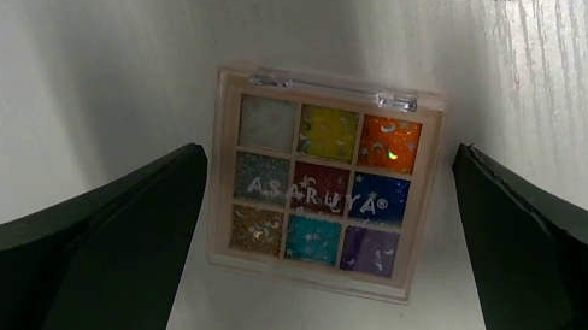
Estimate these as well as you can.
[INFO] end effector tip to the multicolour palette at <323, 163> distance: 0.3 centimeters.
